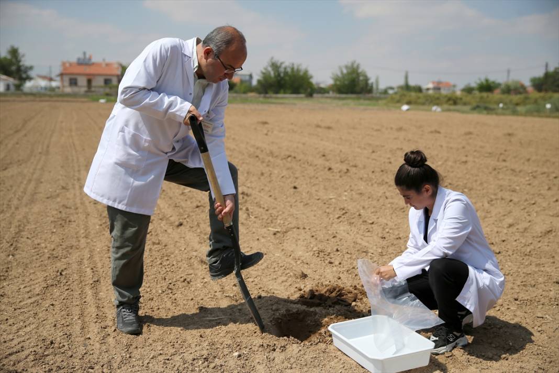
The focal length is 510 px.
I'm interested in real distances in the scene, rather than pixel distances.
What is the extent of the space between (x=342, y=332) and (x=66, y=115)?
23.0m

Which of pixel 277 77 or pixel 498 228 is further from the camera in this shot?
pixel 277 77

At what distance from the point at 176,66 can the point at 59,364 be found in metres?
2.02

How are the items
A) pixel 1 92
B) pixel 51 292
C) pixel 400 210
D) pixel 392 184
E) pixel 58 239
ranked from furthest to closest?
pixel 1 92
pixel 392 184
pixel 400 210
pixel 58 239
pixel 51 292

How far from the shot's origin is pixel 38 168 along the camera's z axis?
968cm

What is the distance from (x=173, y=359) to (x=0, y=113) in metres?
23.6

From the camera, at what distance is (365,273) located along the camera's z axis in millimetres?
3369

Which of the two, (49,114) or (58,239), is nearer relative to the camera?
(58,239)

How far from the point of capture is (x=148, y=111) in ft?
10.7

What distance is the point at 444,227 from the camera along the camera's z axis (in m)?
3.17

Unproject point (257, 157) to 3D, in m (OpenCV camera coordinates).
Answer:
(-0.46, -0.60, 10.59)

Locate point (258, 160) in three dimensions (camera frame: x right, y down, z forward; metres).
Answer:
(-0.42, -0.53, 10.30)

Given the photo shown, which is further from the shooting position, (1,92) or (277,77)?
(277,77)

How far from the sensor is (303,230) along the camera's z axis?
5.86m

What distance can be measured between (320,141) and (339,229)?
687 centimetres

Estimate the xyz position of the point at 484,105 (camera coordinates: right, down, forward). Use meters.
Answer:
(11.14, -4.40, 27.59)

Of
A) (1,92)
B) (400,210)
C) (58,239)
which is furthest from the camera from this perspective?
(1,92)

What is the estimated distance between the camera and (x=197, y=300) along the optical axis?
13.6 feet

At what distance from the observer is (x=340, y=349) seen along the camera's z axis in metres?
3.29

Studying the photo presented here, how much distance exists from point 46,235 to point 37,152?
690 cm

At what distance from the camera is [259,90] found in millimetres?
72688

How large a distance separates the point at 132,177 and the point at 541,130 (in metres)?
13.0

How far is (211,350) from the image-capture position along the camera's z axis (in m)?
3.31
